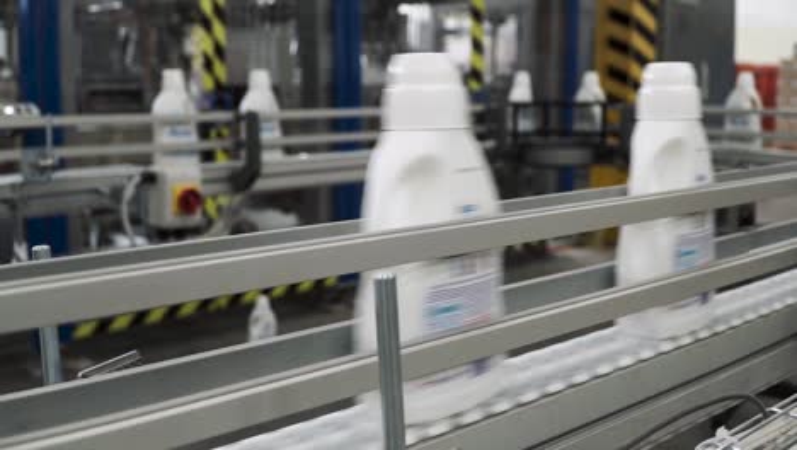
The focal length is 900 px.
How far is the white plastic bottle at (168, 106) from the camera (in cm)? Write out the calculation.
Opposite edges: (171, 68), (176, 159)
Physical span ≈ 31.5 cm
Apparent span = √((176 - 171)² + (159 - 68)²) = 91 px
Depth = focal length × physical span / apparent span = 900 × 31.5 / 91 = 311.5 cm
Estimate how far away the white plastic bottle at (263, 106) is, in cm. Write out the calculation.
Opposite edges: (250, 69), (275, 158)
Physical span ≈ 36.3 cm
Apparent span = √((275 - 250)² + (158 - 69)²) = 92 px
Depth = focal length × physical span / apparent span = 900 × 36.3 / 92 = 355.1 cm
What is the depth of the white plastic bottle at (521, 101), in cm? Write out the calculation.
Opposite edges: (519, 69), (521, 132)
Physical span ≈ 30.8 cm
Apparent span = √((521 - 519)² + (132 - 69)²) = 63 px
Depth = focal length × physical span / apparent span = 900 × 30.8 / 63 = 440.0 cm
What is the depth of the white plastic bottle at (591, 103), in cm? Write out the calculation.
Opposite edges: (591, 69), (589, 131)
Physical span ≈ 33.8 cm
Apparent span = √((591 - 589)² + (131 - 69)²) = 62 px
Depth = focal length × physical span / apparent span = 900 × 33.8 / 62 = 490.6 cm
